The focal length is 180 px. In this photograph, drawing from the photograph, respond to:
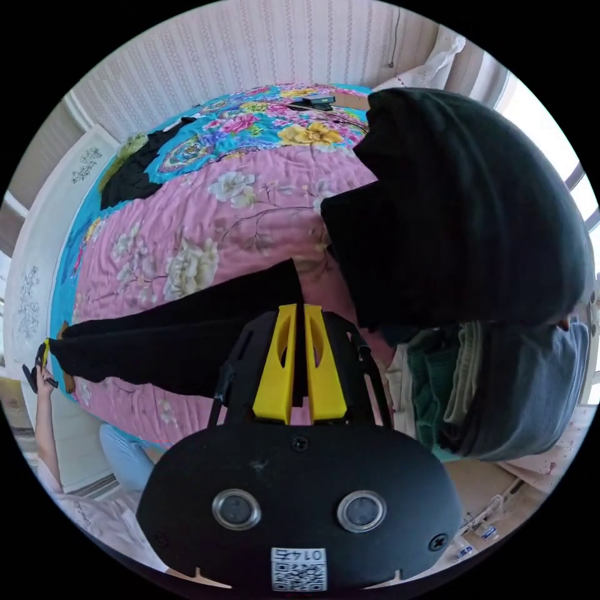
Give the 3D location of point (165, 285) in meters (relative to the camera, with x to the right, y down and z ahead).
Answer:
(-0.334, -0.053, 0.372)

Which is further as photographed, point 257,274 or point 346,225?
point 257,274

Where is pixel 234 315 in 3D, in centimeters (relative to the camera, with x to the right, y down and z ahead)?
(-12.7, 1.9, 33.7)

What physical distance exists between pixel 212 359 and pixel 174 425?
220mm

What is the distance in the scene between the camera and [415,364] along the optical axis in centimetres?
26.9

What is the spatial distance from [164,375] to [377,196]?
533 millimetres

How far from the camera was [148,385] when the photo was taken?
0.32 m

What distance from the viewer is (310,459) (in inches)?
1.61

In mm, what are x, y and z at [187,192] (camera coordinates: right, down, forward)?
(-343, -353, 415)

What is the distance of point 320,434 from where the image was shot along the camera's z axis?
0.05 meters

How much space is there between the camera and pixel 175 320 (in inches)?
13.64

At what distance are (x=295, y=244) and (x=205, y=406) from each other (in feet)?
1.30

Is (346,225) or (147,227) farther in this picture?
(147,227)

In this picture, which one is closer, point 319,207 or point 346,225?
point 346,225

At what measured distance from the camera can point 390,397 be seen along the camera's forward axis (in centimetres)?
28.7

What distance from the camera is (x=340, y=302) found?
0.34m

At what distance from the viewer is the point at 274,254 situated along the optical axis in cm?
36.2

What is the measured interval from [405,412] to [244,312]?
1.204 ft

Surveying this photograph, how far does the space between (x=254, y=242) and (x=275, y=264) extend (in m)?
0.08

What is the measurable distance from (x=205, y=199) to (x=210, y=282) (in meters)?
0.26

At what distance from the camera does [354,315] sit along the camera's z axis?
0.32 metres
